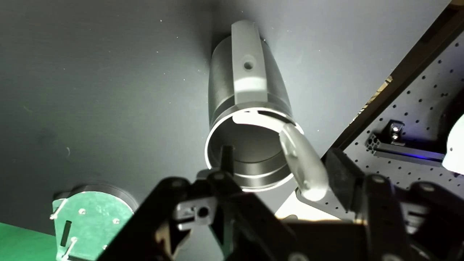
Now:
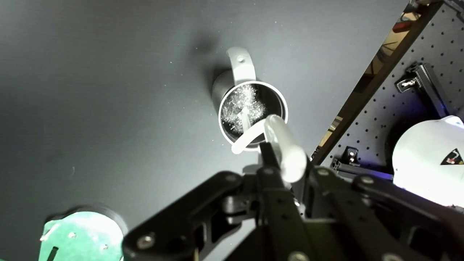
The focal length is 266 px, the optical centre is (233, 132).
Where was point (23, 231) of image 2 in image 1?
[34, 206]
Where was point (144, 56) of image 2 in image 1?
[125, 13]
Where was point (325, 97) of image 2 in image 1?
[371, 59]
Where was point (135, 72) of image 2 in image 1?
[116, 36]
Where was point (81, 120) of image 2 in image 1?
[63, 97]
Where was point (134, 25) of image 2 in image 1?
out of view
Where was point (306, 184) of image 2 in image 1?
on the gripper
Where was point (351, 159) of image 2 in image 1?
[394, 137]
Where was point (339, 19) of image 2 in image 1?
out of view
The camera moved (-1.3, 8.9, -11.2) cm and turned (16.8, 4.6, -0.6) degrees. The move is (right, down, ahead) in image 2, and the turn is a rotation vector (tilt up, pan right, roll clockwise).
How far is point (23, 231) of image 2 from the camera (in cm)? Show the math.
In image 1: (34, 206)
Lens distortion: small
With the camera's turn undone = (34, 206) rotated by (-16.8, -4.6, 0.6) degrees = (-36, 307)
Parallax in y = 307 - 231 = 76 px
Pixels from centre = 307 - 132 = 175 px
Depth = (focal length * move down - pixels from centre * move ahead) / parallax = (266 * 8.9 - 175 * (-11.2)) / 76 = (2367.4 - (-1960)) / 76 = 4327.4 / 76 = 56.9 cm
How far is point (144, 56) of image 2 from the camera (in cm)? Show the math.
In image 1: (125, 13)
Lens distortion: small
With the camera's turn undone = (125, 13) rotated by (-16.8, -4.6, 0.6) degrees = (110, 94)
Parallax in y = 94 - 56 = 38 px
Pixels from centre = 94 - 132 = -38 px
Depth = (focal length * move down - pixels from centre * move ahead) / parallax = (266 * 8.9 - (-38) * (-11.2)) / 38 = (2367.4 - 425.6) / 38 = 1941.8 / 38 = 51.1 cm
